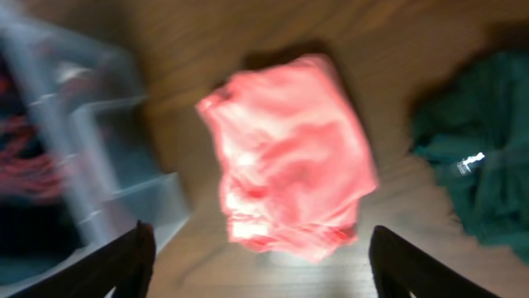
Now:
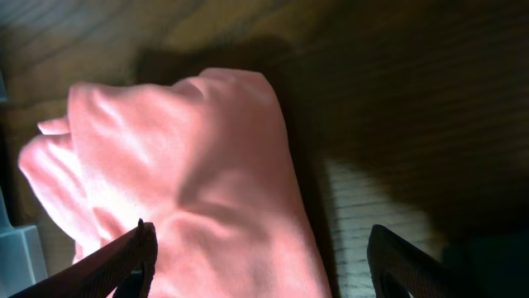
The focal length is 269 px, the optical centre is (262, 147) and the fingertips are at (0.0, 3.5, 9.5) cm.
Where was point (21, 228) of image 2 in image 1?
[168, 173]
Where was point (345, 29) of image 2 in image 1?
[357, 29]
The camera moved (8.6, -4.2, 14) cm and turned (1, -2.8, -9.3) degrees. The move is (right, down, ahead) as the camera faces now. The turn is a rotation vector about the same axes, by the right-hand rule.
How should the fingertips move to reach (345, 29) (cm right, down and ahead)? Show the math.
Same point in image 1: (357, 29)
Lens distortion: small
With the camera's turn undone = (357, 29) rotated by (-1, 2.8, 9.3) degrees = (389, 50)
Disparity in x = 389 - 345 = 44 px
Pixels from centre = 389 - 262 = 127 px
Depth = (focal length * move right - pixels from centre * move ahead) / disparity = (269 * 8.6 - 127 * 14) / 44 = (2313.4 - 1778) / 44 = 535.4 / 44 = 12.2 cm
Right of the camera = (x - centre x) * depth / focal length = (345 - 262) * 12.2 / 269 = 3.8 cm
Down from the camera = (y - centre y) * depth / focal length = (29 - 147) * 12.2 / 269 = -5.4 cm
From the fingertips = (right, down, depth) - fingertips = (3.8, -5.4, 12.2) - (0.0, 3.5, 9.5) = (3.8, -8.9, 2.7) cm
Would closing now pinch that exact spot? no
